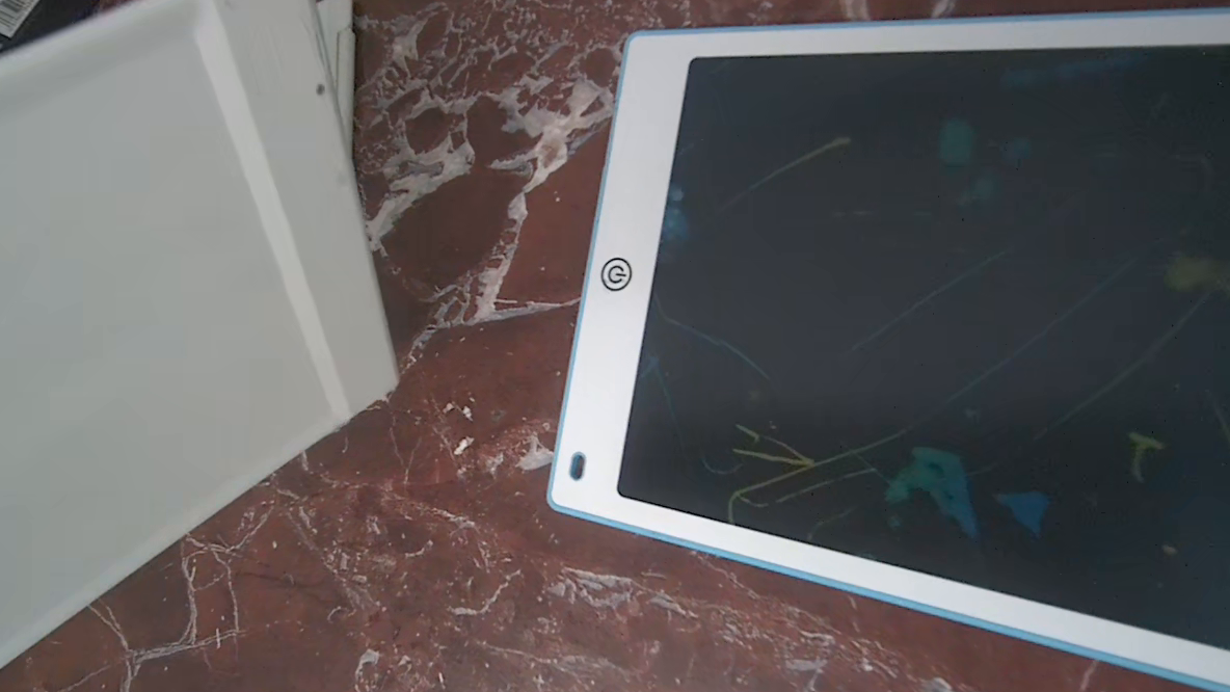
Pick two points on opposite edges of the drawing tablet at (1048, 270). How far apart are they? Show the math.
Physical span ≈ 19.0 cm
Endpoints: (1048, 18), (1048, 642)
Span in pixels = 642 - 18 = 624 px
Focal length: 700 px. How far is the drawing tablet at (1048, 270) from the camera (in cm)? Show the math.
Distance = focal length × physical span / span in pixels = 700 × 19.0 / 624 = 21.3 cm
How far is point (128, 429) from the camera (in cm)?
19.7
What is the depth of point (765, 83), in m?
0.270
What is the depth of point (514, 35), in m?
0.325
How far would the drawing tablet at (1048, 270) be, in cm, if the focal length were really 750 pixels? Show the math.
Distance = focal length × physical span / span in pixels = 750 × 19.0 / 624 = 22.8 cm
